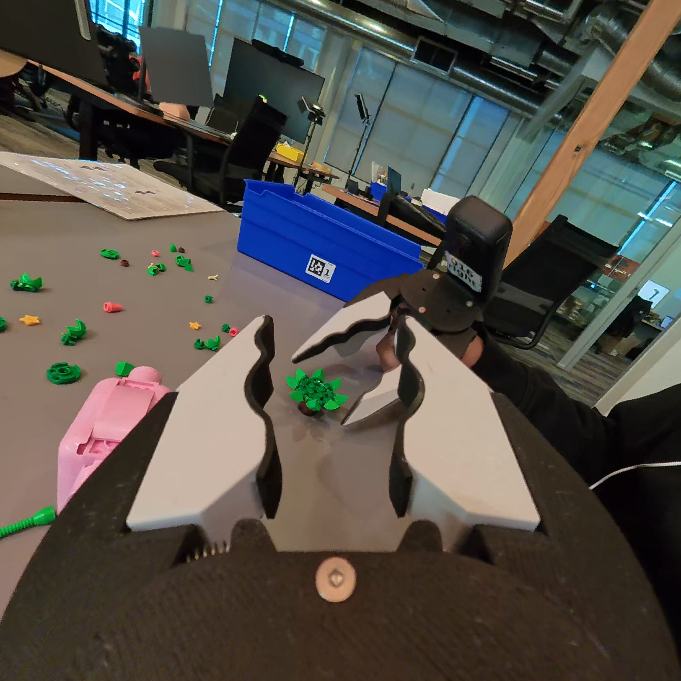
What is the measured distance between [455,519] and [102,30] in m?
2.846

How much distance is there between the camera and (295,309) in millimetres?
430

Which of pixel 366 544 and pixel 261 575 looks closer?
pixel 261 575

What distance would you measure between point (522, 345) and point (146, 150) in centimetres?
277.2

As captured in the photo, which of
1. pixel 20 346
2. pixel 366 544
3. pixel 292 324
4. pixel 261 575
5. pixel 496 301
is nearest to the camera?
pixel 261 575

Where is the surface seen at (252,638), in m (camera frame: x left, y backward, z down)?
(0.012, -0.043, 0.039)

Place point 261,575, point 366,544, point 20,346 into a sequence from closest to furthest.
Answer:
point 261,575 < point 366,544 < point 20,346

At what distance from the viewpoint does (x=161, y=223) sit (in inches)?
19.80

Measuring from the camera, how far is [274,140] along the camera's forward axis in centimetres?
225.5

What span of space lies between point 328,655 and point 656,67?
14.589ft

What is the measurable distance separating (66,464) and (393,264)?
0.427 meters

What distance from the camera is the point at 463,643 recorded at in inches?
1.69

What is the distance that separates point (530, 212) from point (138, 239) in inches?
109.15

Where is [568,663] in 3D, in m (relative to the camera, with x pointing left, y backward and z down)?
(-0.029, -0.041, 0.041)

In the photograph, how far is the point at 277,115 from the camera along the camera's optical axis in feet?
6.903

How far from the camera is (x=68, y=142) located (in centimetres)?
344.7

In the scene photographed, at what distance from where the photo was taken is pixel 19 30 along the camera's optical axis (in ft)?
0.970

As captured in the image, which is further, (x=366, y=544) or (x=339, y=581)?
(x=366, y=544)

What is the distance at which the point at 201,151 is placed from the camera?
2189 mm

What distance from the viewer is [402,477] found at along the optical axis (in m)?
0.072

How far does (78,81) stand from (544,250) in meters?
2.516

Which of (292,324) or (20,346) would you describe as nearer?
(20,346)

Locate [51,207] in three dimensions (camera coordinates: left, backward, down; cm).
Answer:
(33.7, -40.1, -15.5)
